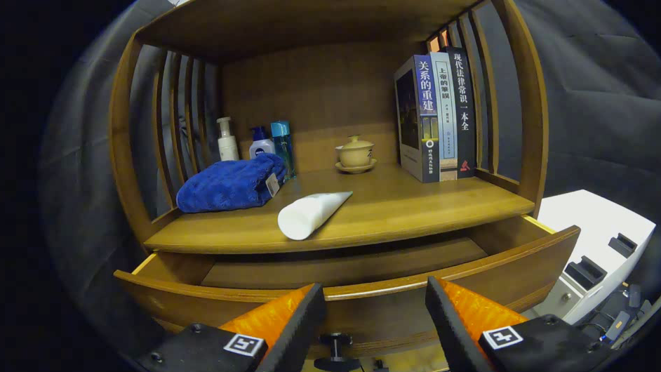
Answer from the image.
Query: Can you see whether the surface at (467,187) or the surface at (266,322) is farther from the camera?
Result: surface at (467,187)
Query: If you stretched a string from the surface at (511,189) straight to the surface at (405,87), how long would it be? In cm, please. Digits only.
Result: 29.5
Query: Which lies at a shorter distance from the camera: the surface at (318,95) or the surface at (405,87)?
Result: surface at (405,87)
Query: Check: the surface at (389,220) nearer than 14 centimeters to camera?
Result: no
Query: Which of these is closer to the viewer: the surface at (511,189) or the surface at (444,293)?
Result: surface at (444,293)
